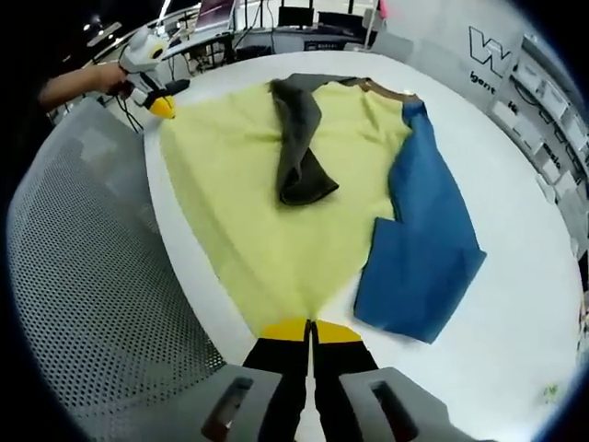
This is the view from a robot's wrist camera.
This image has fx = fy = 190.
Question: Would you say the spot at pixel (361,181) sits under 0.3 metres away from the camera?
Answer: Yes

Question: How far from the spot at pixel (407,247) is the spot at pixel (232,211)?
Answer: 0.149 metres

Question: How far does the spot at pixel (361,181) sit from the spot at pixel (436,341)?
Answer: 0.162 metres

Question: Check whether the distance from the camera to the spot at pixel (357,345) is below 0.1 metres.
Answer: Yes

